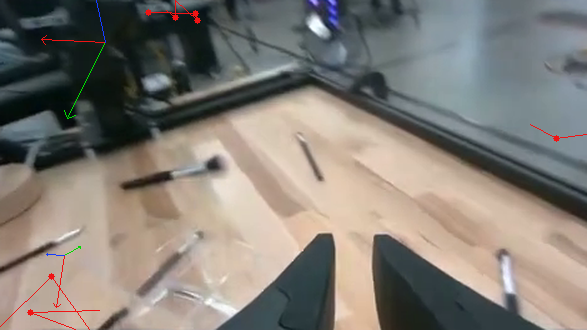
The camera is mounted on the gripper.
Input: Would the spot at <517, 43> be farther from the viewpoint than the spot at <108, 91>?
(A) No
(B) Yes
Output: B
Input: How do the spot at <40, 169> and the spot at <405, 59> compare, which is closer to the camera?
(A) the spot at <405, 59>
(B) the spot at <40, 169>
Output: B
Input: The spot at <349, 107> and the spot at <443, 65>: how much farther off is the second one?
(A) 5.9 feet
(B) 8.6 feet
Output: B
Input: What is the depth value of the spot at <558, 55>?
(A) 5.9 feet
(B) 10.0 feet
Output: B
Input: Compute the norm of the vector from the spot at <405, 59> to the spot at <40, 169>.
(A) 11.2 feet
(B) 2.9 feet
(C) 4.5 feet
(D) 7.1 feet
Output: A
